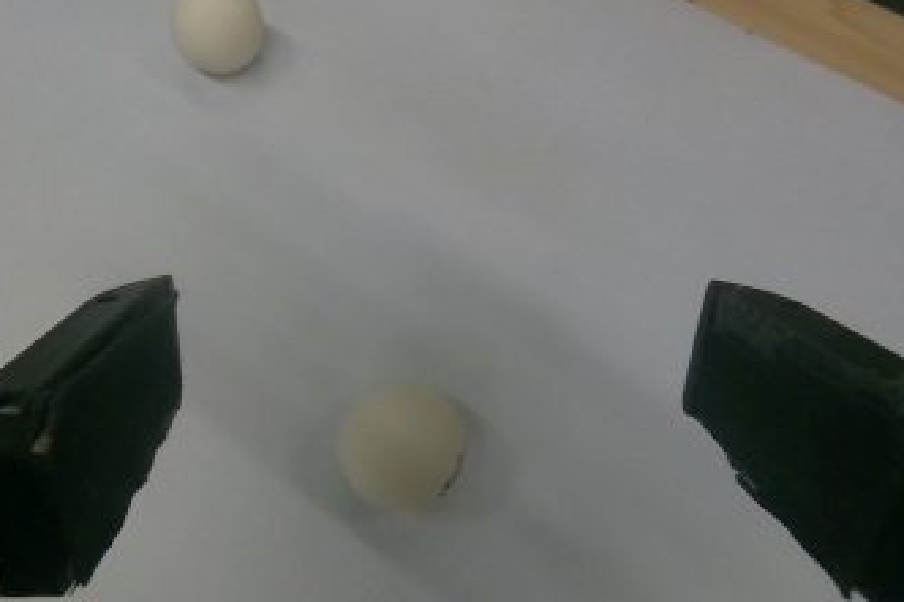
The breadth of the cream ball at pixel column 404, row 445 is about 3.9cm.
